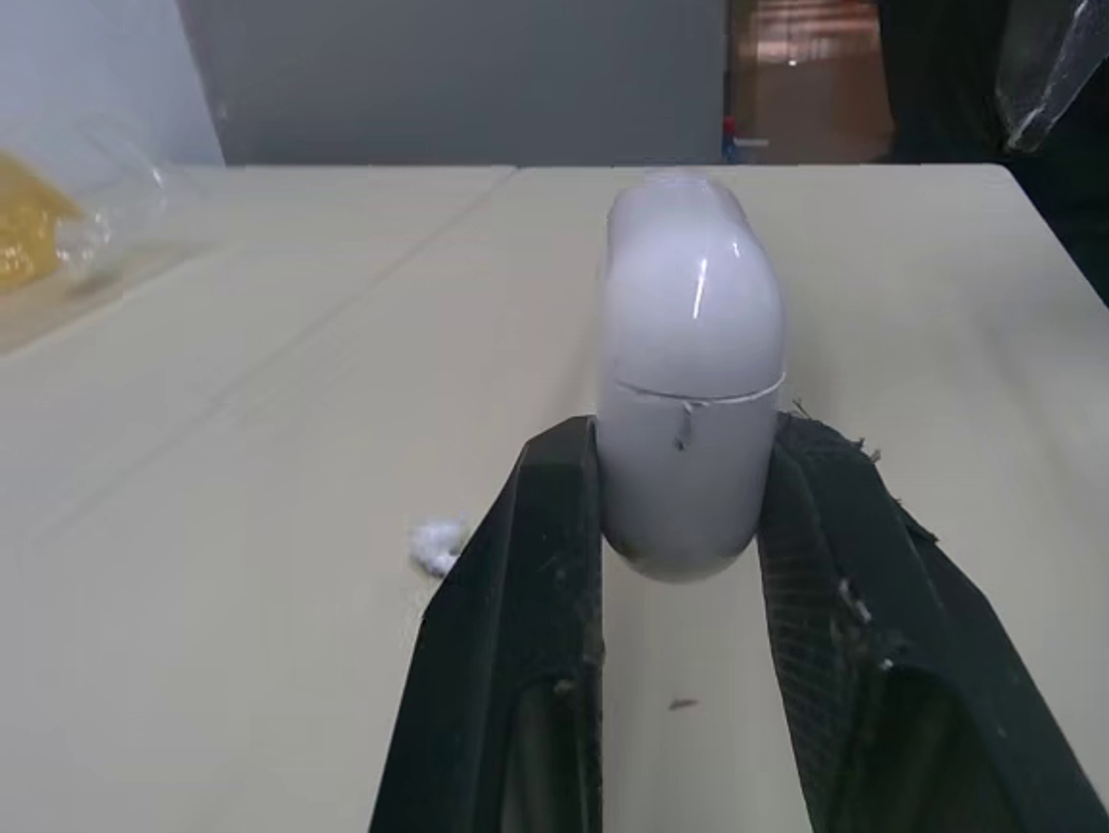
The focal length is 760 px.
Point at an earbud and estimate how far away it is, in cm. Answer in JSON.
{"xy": [691, 354], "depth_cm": 7.6}
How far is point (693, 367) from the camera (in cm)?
7.6
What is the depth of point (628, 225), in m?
0.088
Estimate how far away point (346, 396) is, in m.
0.321
